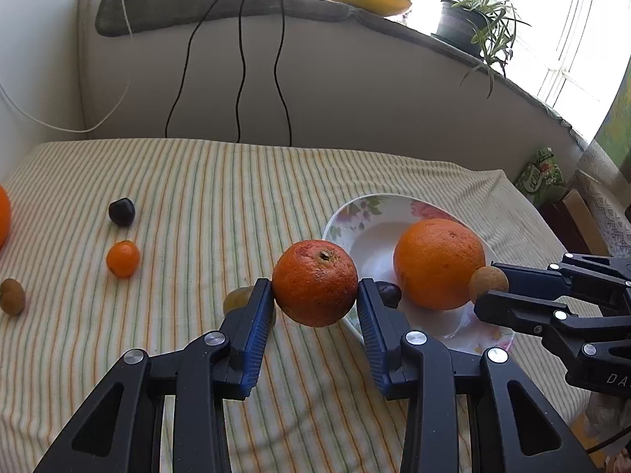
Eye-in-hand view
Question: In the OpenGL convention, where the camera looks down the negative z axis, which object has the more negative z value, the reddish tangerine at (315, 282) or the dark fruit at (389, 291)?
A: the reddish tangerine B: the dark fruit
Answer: B

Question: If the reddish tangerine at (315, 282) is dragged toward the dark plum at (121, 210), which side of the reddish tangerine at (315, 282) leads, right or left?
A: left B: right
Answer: A

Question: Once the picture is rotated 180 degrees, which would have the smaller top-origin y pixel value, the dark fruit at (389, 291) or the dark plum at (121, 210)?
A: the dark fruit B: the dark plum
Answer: A

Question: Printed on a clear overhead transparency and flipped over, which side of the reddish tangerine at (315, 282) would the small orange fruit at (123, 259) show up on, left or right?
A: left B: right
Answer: B

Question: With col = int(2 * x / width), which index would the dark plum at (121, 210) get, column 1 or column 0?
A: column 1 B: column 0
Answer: B

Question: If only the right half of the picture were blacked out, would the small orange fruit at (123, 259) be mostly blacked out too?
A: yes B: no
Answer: B

